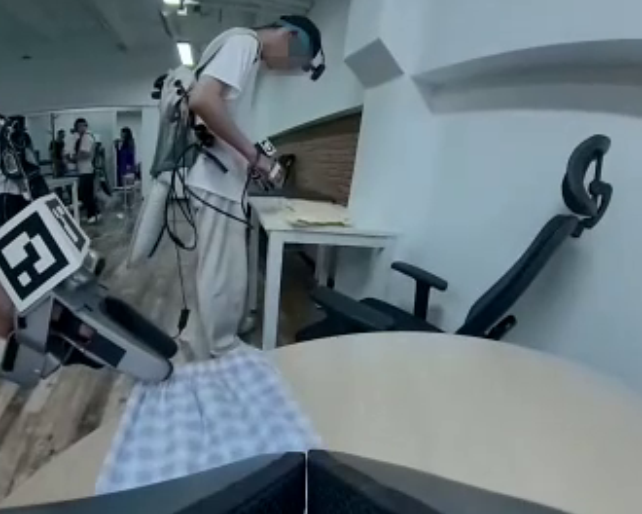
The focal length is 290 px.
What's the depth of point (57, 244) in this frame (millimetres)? 184 mm
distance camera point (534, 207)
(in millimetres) 908 mm
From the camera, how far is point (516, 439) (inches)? 9.9 in
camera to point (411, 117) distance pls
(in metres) 1.385 m
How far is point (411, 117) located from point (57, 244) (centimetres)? 151.5 cm
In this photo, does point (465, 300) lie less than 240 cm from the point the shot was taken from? Yes
